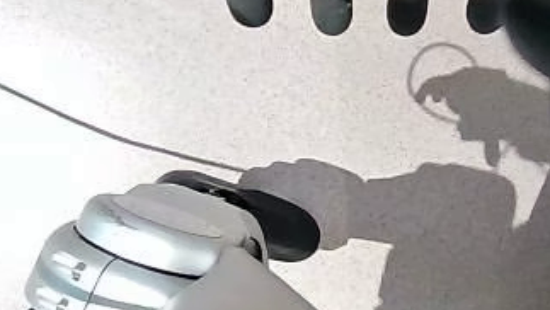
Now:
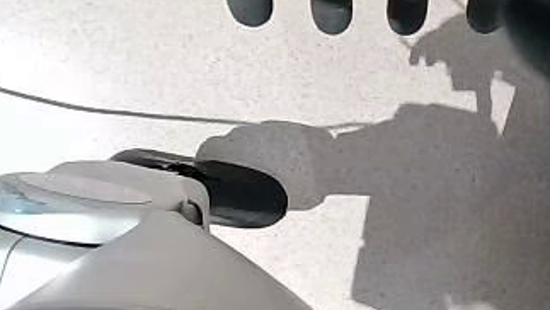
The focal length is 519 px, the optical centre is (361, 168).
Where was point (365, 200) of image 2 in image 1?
[388, 247]
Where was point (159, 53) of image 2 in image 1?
[220, 84]
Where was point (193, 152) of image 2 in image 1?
[235, 179]
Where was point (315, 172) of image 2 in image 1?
[349, 214]
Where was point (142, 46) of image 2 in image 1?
[205, 76]
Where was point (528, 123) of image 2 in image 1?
out of view
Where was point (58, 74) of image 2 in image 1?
[126, 92]
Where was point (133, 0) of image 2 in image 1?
[204, 33]
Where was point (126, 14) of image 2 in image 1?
[196, 45]
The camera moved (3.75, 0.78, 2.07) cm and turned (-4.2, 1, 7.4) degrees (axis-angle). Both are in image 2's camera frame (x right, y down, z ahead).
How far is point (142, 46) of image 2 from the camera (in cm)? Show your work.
In image 1: (205, 76)
Lens distortion: small
Without the rotation = (205, 76) rotated by (4.2, -1, -7.4) degrees = (179, 58)
Parallax in x = 179 − 142 = 37 px
Pixels from centre = 179 − 361 = -182 px
Depth = (focal length × move right − pixels from centre × move ahead) ÷ parallax = (519 × 3.75 − (-182) × 2.07) ÷ 37 = (1946.25 − (-376.74)) ÷ 37 = 2322.99 ÷ 37 = 62.8 cm
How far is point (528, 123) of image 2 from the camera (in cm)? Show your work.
In image 1: out of view, so can't triangulate
Estimated depth ≈ 79.2 cm
